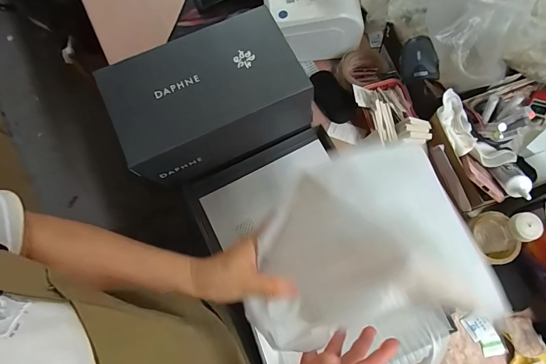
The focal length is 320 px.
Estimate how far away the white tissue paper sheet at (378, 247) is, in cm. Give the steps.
Edges: (243, 302), (509, 302)
Real span ≈ 29.8 cm
Apparent span = 509 − 243 = 266 px
Depth = focal length × real span ÷ apparent span = 320 × 29.8 ÷ 266 = 35.8 cm
